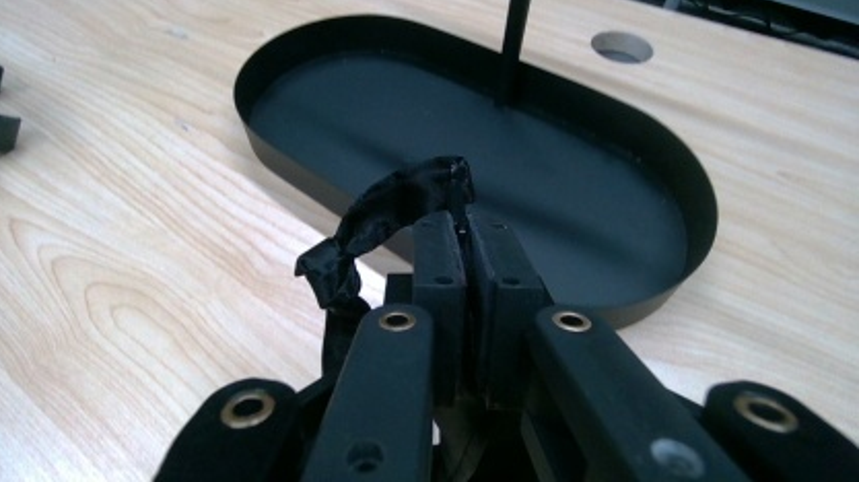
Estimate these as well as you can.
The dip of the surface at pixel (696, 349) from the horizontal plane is 0°.
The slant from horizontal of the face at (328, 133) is 1°.
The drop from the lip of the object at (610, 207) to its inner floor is 26 millimeters.
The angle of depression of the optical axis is 53°.
